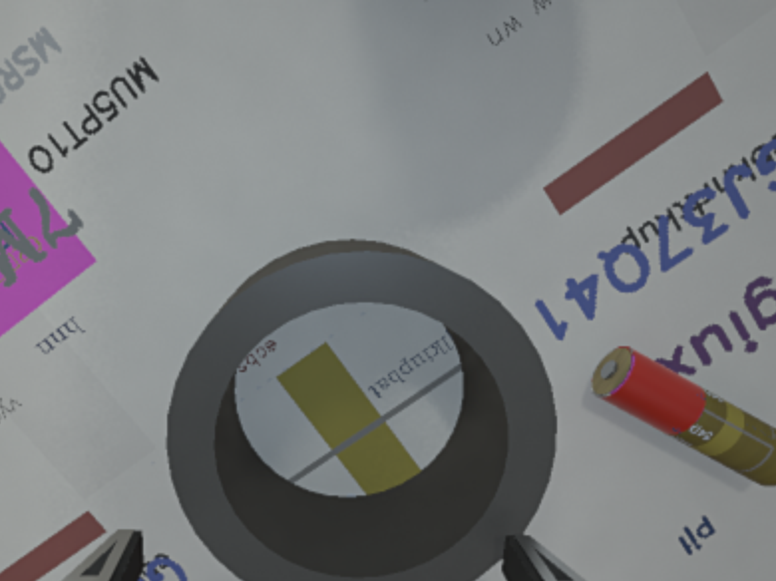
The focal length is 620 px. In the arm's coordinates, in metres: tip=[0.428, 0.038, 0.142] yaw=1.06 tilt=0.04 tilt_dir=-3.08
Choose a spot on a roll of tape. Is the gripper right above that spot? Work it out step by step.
Roll of tape: at (396, 524)
Going straight down, the gripper lands at: (320, 460)
Offset right in the image ≈ 0.024 m
Offset up in the image ≈ -0.010 m
Image right, in the arm's axes = (cos(yaw), sin(yaw)) = (cos(1.06), sin(1.06)) = (0.489, 0.872)
Image up, in the arm's axes = (-sin(yaw), cos(yaw)) = (-0.872, 0.489)
Move = offset right · image right + offset up · image up = 0.024 · (0.489, 0.872) + (-0.010) · (-0.872, 0.489) = (0.020, 0.016) m
New position = tip + move = (0.428, 0.038) + (0.020, 0.016) = (0.448, 0.054) m
Length of the move = √(0.020² + 0.016²) = 0.026 m
Lined up (within 0.02 m)? 0.026 ≥ 0.02, so no
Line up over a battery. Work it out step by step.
Battery: at (695, 416)
Going straight down, the gripper lands at: (320, 460)
Offset right in the image ≈ 0.113 m
Offset up in the image ≈ 0.027 m
Image right, in the arm's axes = (cos(yaw), sin(yaw)) = (cos(1.06), sin(1.06)) = (0.489, 0.872)
Image up, in the arm's axes = (-sin(yaw), cos(yaw)) = (-0.872, 0.489)
Move = offset right · image right + offset up · image up = 0.113 · (0.489, 0.872) + 0.027 · (-0.872, 0.489) = (0.032, 0.112) m
New position = tip + move = (0.428, 0.038) + (0.032, 0.112) = (0.460, 0.150) m
Length of the move = √(0.032² + 0.112²) = 0.116 m
Lined up before moving (within 0.02 m)? 0.116 ≥ 0.02, so no
